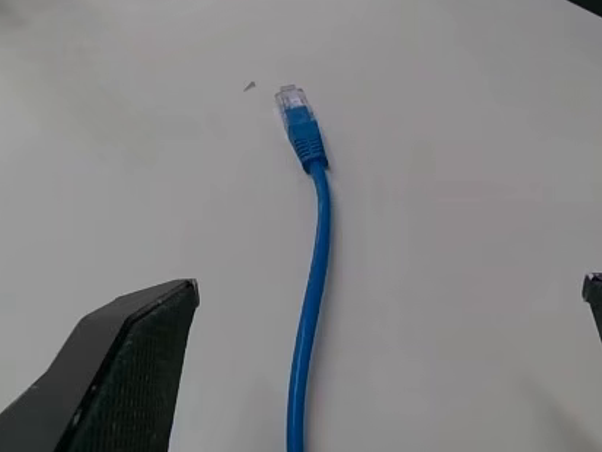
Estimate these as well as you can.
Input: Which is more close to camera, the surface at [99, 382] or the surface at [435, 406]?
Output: the surface at [99, 382]
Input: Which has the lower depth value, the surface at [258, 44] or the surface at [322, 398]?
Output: the surface at [322, 398]
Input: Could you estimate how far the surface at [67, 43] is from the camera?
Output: 26.4 centimeters
